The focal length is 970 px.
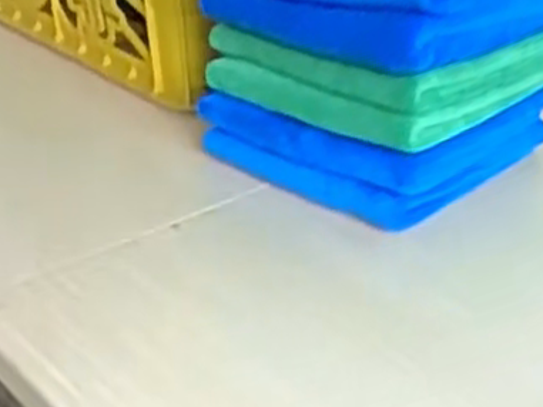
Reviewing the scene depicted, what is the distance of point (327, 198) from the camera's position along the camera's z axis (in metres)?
0.630

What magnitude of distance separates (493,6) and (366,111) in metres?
0.098

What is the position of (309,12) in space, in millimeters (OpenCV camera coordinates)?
(24, -117, 605)

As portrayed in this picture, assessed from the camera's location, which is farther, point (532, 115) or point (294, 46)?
point (532, 115)

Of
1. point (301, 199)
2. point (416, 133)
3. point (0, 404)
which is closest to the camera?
point (416, 133)

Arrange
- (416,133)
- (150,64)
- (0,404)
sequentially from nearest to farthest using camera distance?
(416,133) → (150,64) → (0,404)

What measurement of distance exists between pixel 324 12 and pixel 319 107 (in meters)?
0.057

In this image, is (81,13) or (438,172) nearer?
(438,172)

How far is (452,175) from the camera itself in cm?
61.0

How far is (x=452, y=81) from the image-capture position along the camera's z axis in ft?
1.879

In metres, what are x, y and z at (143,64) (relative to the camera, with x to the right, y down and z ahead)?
(-0.102, -0.111, 0.804)

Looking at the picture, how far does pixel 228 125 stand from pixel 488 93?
17.3 centimetres

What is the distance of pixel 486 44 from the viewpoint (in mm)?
587

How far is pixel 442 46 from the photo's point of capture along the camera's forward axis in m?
0.556

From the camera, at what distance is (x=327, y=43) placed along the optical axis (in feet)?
1.965

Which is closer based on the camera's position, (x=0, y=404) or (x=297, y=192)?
(x=297, y=192)

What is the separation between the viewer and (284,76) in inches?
24.37

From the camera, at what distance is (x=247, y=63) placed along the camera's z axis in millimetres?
642

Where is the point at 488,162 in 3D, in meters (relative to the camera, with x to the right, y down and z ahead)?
(0.144, -0.027, 0.640)

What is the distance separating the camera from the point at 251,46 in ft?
2.081

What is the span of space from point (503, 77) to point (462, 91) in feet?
0.151

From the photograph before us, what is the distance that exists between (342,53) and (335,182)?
3.23 inches

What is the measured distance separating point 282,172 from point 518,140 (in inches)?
6.56
